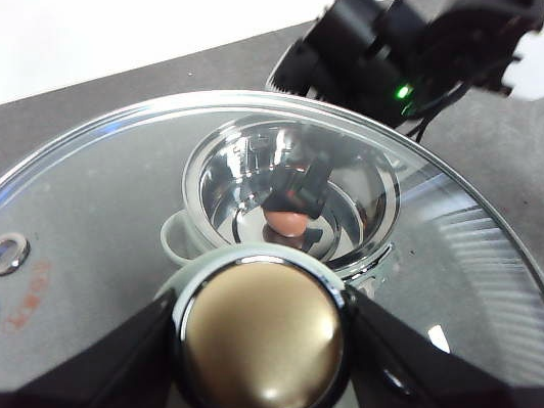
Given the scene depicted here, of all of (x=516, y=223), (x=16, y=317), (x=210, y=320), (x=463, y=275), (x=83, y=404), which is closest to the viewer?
(x=83, y=404)

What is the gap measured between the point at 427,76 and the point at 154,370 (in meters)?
0.302

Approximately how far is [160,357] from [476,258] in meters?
0.136

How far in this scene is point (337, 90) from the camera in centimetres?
36.4

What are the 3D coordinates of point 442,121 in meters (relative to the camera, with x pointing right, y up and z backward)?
(0.281, 0.137, -0.778)

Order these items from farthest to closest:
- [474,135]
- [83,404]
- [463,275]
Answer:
[474,135] > [463,275] > [83,404]

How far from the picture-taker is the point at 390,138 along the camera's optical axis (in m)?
0.201

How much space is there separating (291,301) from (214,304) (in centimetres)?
1.8

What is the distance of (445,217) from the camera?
0.195 m

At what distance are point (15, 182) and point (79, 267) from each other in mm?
41

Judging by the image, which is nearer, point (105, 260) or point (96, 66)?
point (105, 260)

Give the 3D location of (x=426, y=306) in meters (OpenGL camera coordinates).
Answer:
(0.062, -0.041, -0.188)

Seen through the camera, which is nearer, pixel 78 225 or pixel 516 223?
pixel 78 225

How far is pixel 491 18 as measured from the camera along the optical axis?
29.2cm

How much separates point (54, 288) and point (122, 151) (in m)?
0.060

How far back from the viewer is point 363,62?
343 mm

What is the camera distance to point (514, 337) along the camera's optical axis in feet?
0.568

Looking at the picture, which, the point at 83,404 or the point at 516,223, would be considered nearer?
the point at 83,404

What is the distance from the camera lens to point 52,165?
7.21 inches

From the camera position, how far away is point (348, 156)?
20.4cm

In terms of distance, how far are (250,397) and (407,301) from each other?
0.359 feet

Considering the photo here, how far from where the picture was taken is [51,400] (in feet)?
0.219

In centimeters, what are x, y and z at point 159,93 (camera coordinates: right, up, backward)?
(-19.5, 19.0, -79.8)
